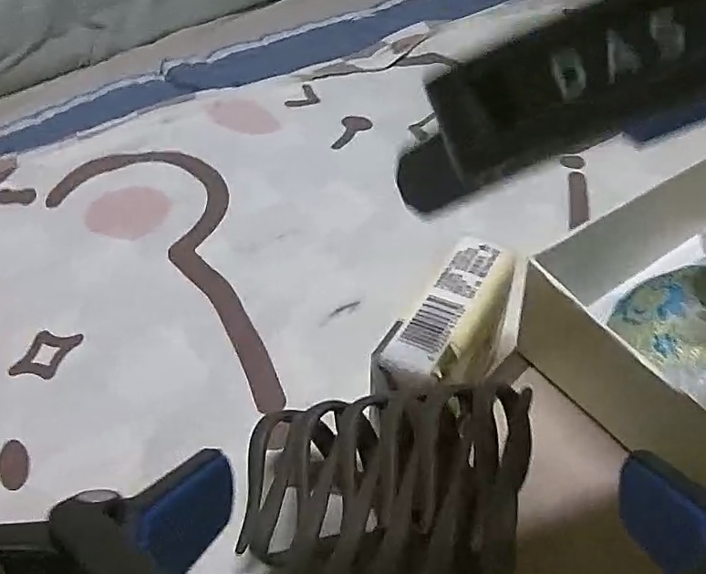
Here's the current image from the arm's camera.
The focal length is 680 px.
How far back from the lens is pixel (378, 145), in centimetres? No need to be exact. 39 centimetres.
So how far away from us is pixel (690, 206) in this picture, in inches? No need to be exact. 12 inches.
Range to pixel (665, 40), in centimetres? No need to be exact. 9 centimetres.
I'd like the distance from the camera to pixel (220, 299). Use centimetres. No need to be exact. 30 centimetres.
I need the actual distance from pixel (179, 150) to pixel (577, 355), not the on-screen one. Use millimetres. 254 millimetres.
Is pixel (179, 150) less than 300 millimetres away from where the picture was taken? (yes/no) No.
